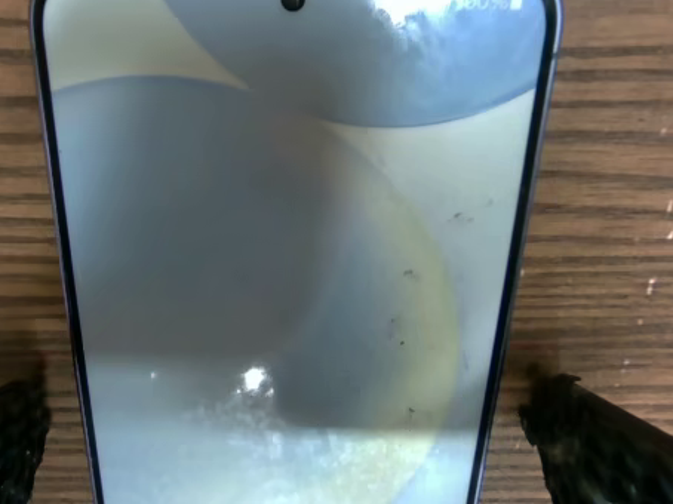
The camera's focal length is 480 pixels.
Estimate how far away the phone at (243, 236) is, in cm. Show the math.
True span ≈ 8.1 cm
Edges: (58, 236), (524, 236)
Apparent span = 524 − 58 = 466 px
Depth = focal length × true span ÷ apparent span = 480 × 8.1 ÷ 466 = 8.3 cm
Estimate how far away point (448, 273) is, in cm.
8.5
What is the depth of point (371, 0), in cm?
7.1
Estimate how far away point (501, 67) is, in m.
0.074
